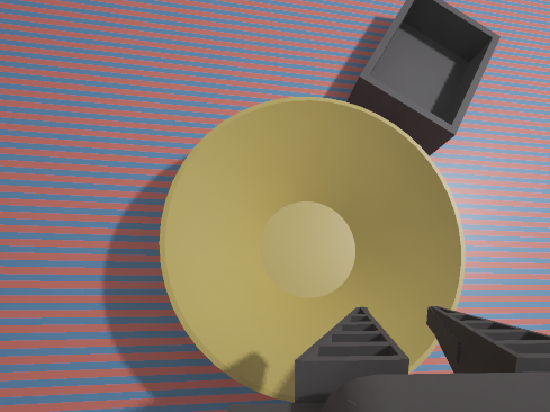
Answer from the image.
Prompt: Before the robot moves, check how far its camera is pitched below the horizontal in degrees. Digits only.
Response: 72

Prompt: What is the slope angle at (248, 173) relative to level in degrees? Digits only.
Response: 41

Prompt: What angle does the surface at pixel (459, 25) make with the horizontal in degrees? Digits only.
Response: 89

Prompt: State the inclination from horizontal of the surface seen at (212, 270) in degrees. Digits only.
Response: 41

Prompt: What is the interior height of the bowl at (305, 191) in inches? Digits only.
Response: 1.7

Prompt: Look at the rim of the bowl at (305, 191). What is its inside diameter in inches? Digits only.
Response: 6.4

